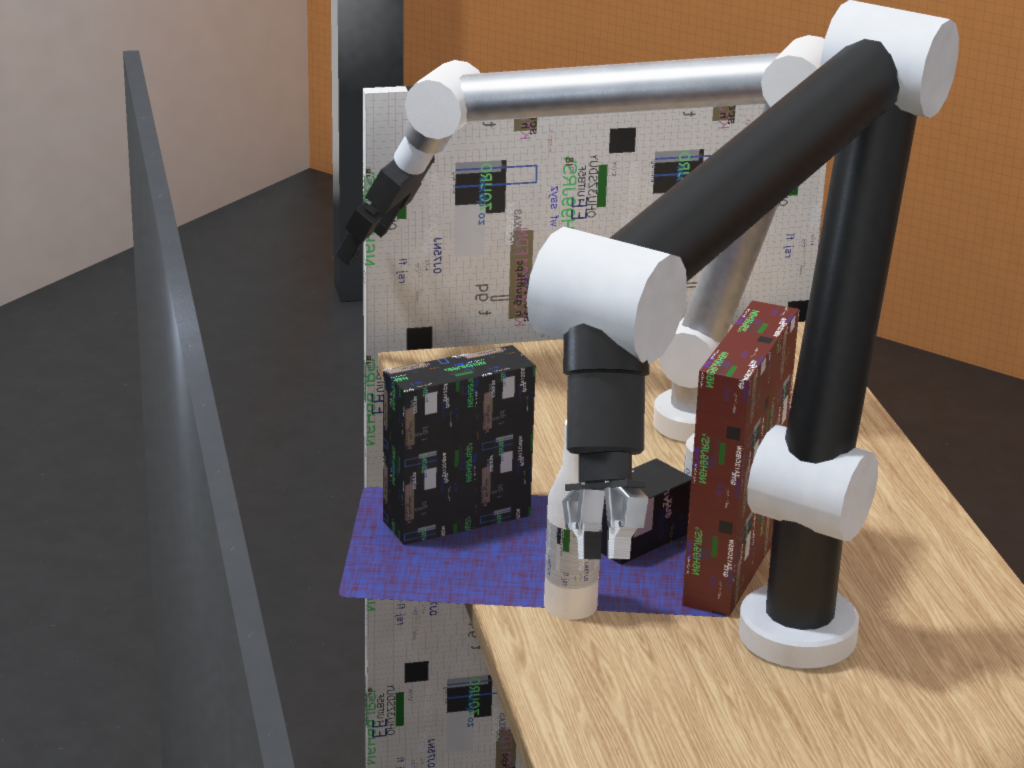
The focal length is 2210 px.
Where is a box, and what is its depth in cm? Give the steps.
Pixel: (457, 443)
Edge pixels: (459, 355), (459, 531)
Size in pixels = 531 - 355 = 176 px
True size ≈ 21.2 cm
Distance = focal length * true size / size in pixels = 2210 * 21.2 / 176 = 266.2 cm
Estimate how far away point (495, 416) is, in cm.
256.8
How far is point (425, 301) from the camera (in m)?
3.07
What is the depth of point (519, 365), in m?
2.56
